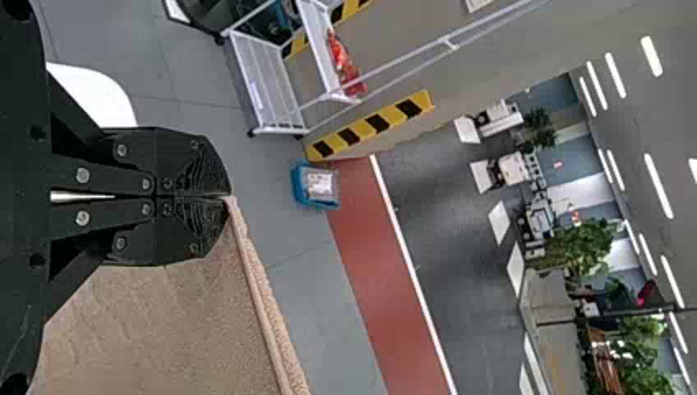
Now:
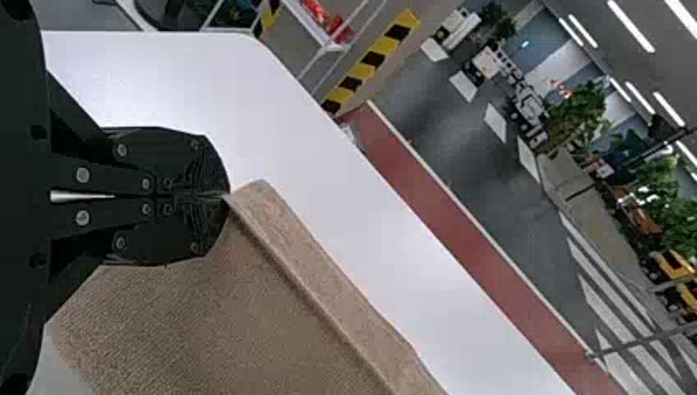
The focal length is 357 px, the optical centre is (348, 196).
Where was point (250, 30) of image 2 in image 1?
[279, 48]
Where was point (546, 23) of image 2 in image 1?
[586, 149]
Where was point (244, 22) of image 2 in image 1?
[277, 39]
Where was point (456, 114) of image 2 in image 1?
[460, 200]
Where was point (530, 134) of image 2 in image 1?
[529, 245]
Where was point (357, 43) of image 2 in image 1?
[368, 102]
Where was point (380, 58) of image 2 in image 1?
[385, 124]
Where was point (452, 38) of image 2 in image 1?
[491, 127]
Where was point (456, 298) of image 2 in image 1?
out of view
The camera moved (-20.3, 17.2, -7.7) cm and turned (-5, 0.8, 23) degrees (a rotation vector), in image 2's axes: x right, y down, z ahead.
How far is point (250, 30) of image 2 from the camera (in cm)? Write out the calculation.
Same point in image 1: (279, 48)
Lens distortion: small
Corrected for the turn = (279, 48) rotated by (5, -0.8, -23) degrees = (210, 52)
Parallax in x = 210 - 250 = -40 px
Pixels from centre = 210 - 348 = -138 px
Depth = (focal length * move right - pixels from centre * move ahead) / parallax = (357 * (-20.3) - (-138) * (-7.7)) / (-40) = (-7247.1 - 1062.6) / (-40) = -8309.7 / (-40) = 207.7 cm
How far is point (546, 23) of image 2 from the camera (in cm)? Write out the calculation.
Same point in image 1: (586, 149)
Lens distortion: small
Corrected for the turn = (586, 149) rotated by (5, -0.8, -23) degrees = (541, 28)
Parallax in x = 541 - 546 = -5 px, too small to triangulate
Depth ≈ 750.0 cm
